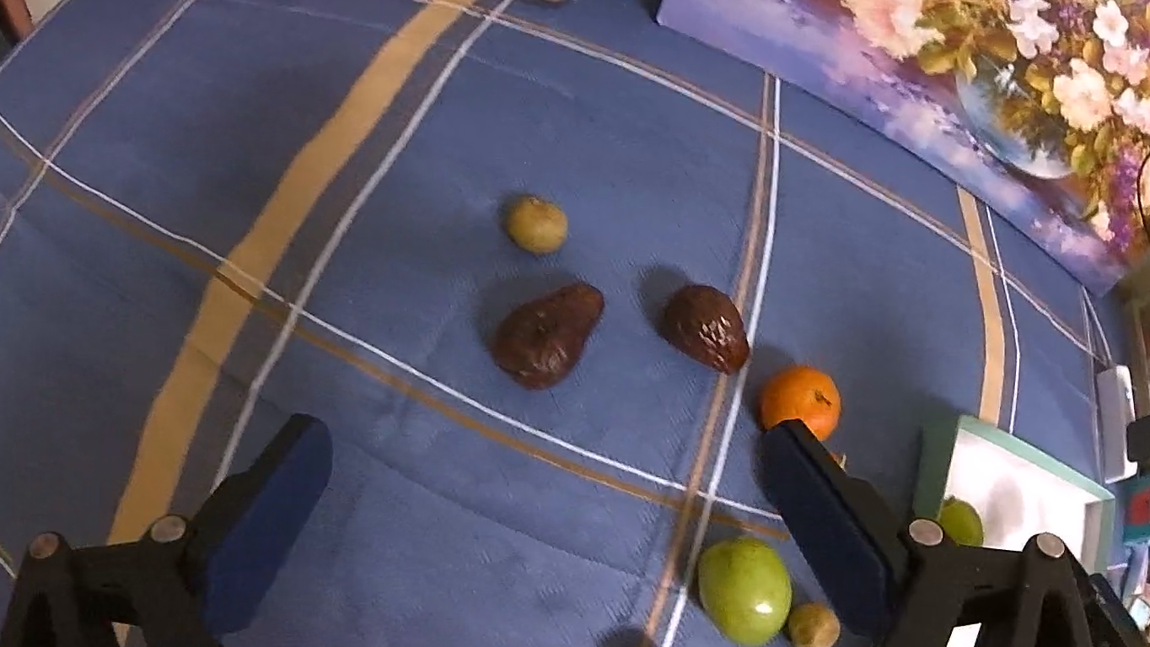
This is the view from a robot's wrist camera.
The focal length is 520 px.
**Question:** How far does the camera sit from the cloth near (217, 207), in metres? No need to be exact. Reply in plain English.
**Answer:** The cloth near (217, 207) lies at roughly 0.22 m from the camera.

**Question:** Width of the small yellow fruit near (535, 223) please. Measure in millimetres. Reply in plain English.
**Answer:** The real width of the small yellow fruit near (535, 223) is roughly 28 mm.

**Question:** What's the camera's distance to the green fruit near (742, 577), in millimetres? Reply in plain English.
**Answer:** The green fruit near (742, 577) has a depth from the camera of 158 mm.

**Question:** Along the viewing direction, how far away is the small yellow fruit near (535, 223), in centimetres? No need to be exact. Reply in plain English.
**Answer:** In this image, the depth of the small yellow fruit near (535, 223) is roughly 23 cm.

